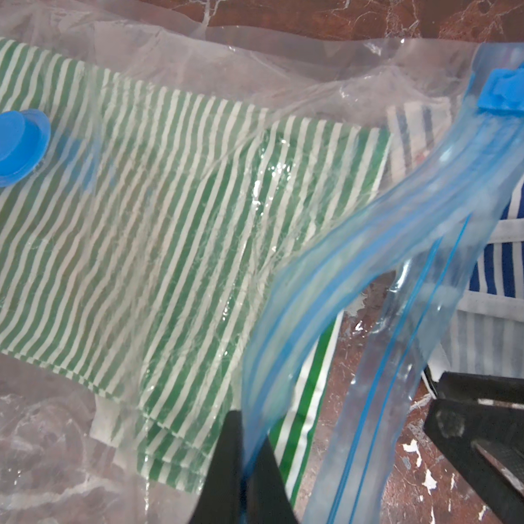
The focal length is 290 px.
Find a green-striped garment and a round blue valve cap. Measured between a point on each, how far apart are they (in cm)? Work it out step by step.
Green-striped garment: pixel (102, 270), depth ≈ 18.7 cm
Round blue valve cap: pixel (12, 144), depth ≈ 18.4 cm
Offset across the image ≈ 9.2 cm
Depth offset = 18.7 − 18.4 = 0.3 cm
Total distance = √(offset across the image² + depth offset²) = √(9.2² + 0.3²) = 9.2 cm
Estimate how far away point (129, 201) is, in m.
0.191
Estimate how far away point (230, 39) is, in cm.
22.9
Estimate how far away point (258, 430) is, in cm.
8.2
